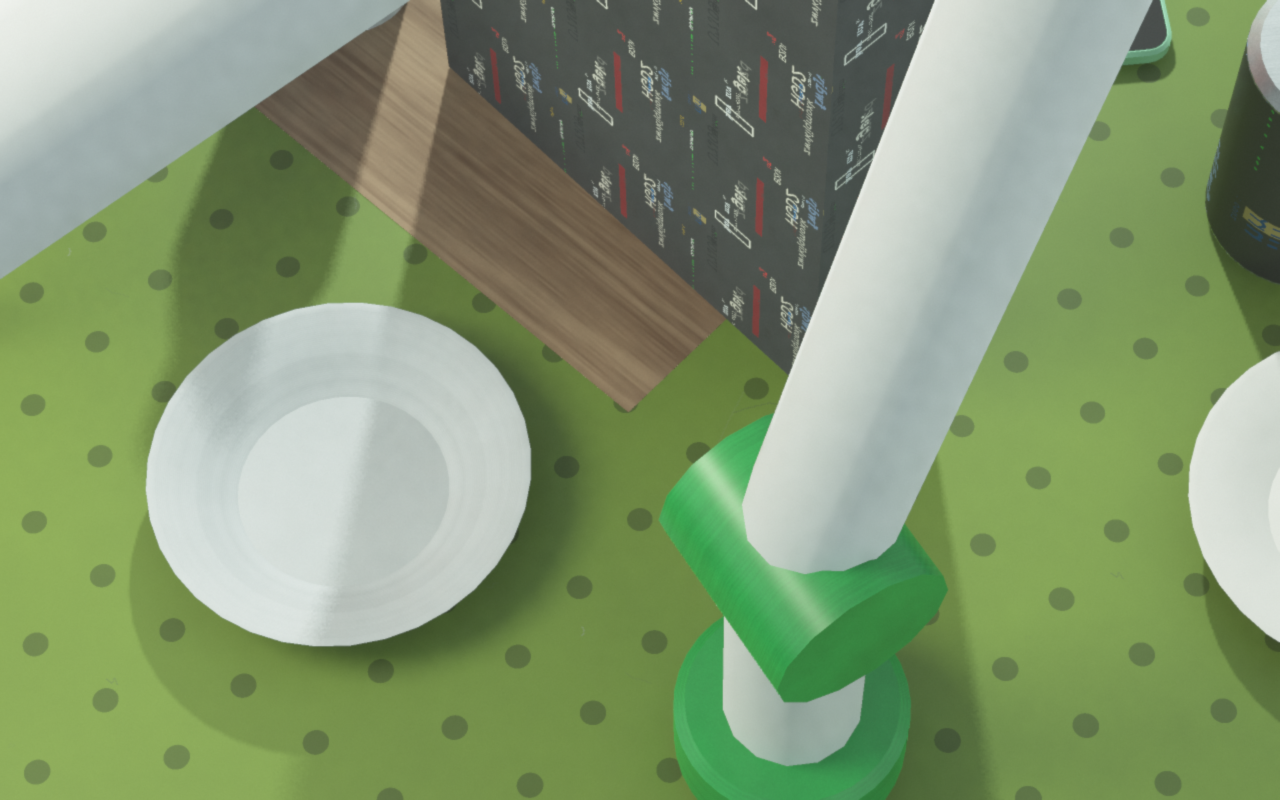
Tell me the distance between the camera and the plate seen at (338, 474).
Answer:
110.6 cm
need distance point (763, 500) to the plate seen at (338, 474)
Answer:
27.1 cm
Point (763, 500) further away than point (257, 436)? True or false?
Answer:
false
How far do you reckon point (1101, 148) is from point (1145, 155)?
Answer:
1.7 cm
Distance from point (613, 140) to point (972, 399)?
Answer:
16.7 cm
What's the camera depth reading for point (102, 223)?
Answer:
116.5 cm
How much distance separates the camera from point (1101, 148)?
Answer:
117.2 cm
